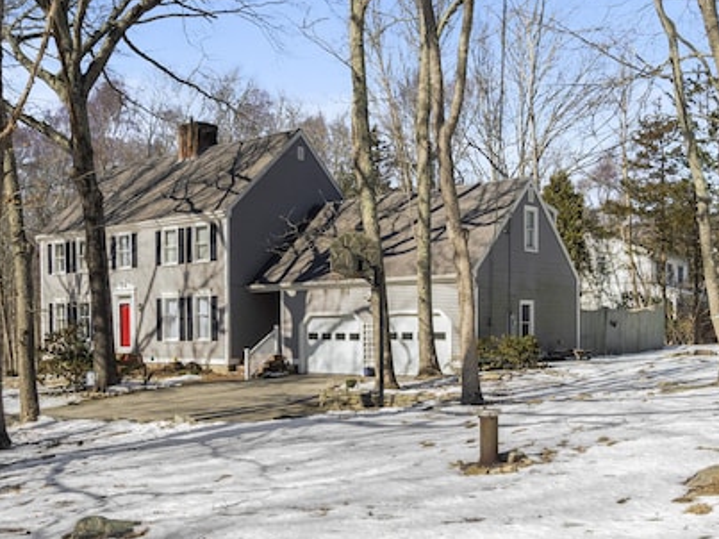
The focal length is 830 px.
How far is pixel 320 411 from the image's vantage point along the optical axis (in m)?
14.3

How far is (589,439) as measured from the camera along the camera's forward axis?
8379 mm

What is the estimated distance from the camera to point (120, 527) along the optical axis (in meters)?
5.85

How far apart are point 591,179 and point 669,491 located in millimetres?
40512

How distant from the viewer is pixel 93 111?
3992 centimetres

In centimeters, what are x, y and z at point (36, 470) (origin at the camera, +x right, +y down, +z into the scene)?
(-382, 237, 954)

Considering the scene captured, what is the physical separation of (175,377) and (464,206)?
1028 centimetres

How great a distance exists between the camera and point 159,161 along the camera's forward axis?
32.6 m

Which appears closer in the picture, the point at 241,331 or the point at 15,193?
the point at 15,193

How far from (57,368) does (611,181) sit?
31.9m

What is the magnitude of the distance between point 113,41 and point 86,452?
428 inches

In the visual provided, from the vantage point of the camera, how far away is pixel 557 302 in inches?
1084

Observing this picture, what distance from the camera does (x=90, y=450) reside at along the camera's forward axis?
11.0 meters

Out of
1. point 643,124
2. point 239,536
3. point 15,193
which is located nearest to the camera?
point 239,536

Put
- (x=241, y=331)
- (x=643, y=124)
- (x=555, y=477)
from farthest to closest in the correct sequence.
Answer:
(x=643, y=124) > (x=241, y=331) > (x=555, y=477)

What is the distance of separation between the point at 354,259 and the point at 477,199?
12.5 m

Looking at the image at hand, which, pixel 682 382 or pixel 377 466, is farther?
pixel 682 382

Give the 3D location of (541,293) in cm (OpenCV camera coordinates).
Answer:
(570, 77, 2675)

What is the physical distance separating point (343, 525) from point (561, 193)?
34.6 meters

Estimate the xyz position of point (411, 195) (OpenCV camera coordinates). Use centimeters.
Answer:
(166, -240, 2744)

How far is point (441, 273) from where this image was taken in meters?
23.1

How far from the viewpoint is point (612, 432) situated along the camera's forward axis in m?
8.65

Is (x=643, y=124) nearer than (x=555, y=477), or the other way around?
(x=555, y=477)
